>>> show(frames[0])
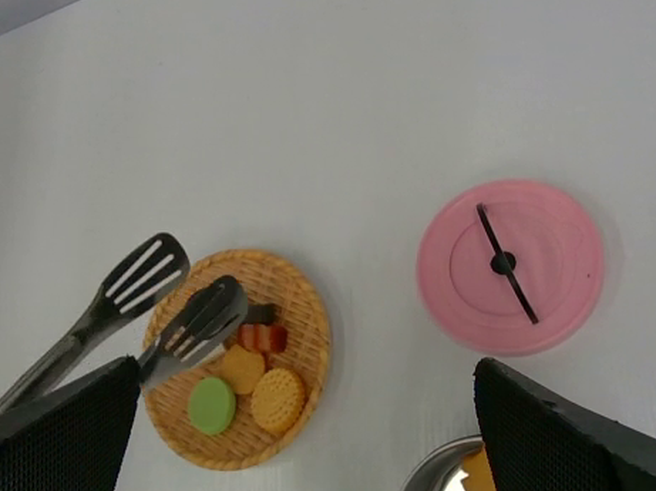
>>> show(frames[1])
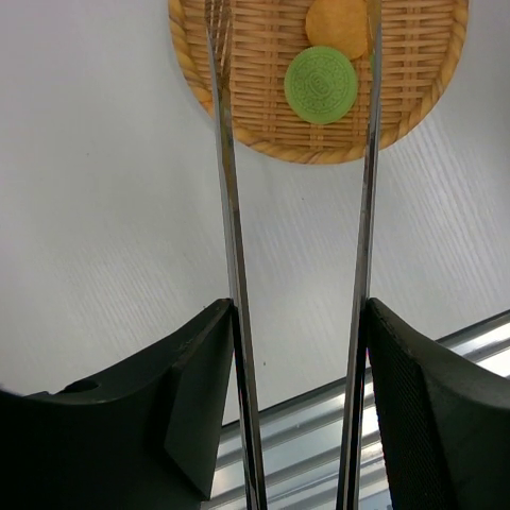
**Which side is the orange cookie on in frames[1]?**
right

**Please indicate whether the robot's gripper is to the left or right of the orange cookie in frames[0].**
left

